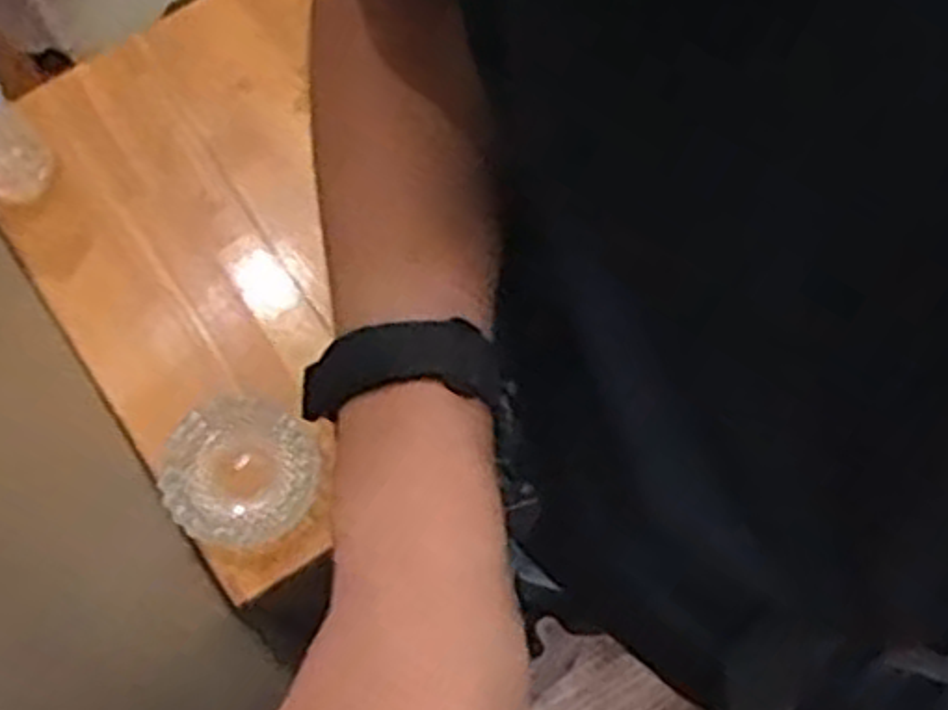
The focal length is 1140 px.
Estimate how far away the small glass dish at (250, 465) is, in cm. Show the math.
Edges: (156, 474), (323, 474)
True size ≈ 13.8 cm
Apparent size = 323 − 156 = 167 px
Distance from the camera = focal length × true size / apparent size = 1140 × 13.8 / 167 = 94.2 cm
